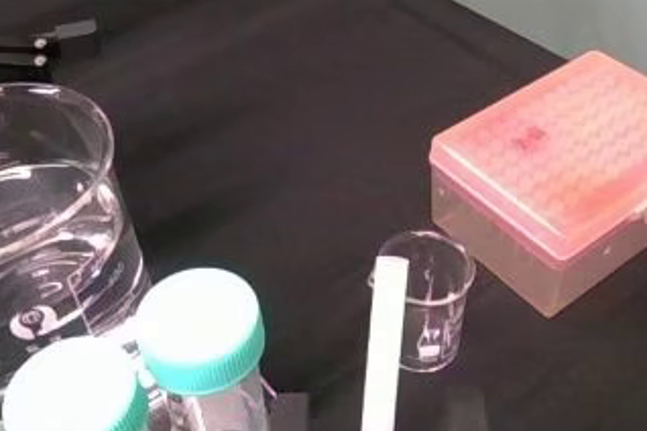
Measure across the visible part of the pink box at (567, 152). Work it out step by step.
Real span ≈ 9.3 cm
Endpoints: (522, 89), (639, 251)
Span in the image = √((639 − 522)² + (251 − 89)²) = 200 px
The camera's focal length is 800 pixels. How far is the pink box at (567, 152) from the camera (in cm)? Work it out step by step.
Distance from the camera = focal length × real span ÷ span in the image = 800 × 9.3 ÷ 200 = 37.2 cm
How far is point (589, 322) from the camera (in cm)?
35.4
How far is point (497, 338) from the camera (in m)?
0.350
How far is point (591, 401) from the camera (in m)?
0.324
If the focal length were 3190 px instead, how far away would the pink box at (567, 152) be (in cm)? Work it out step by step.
Distance from the camera = focal length × real span ÷ span in the image = 3190 × 9.3 ÷ 200 = 148.3 cm
